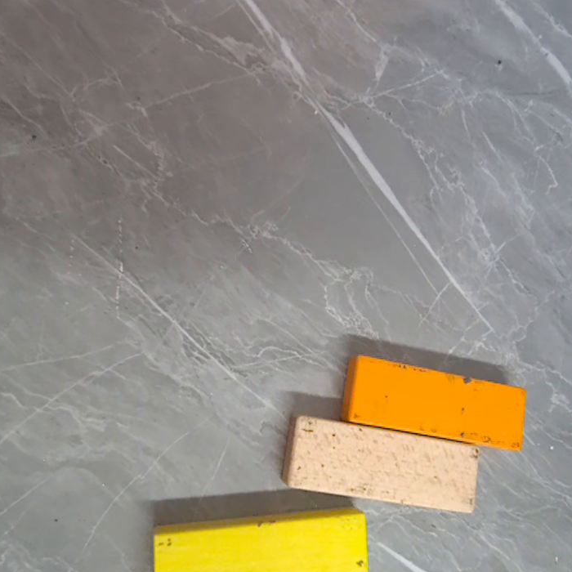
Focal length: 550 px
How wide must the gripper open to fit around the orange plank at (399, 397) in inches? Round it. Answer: 1 inch
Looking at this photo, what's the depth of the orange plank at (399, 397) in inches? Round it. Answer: 10 inches, roughly.
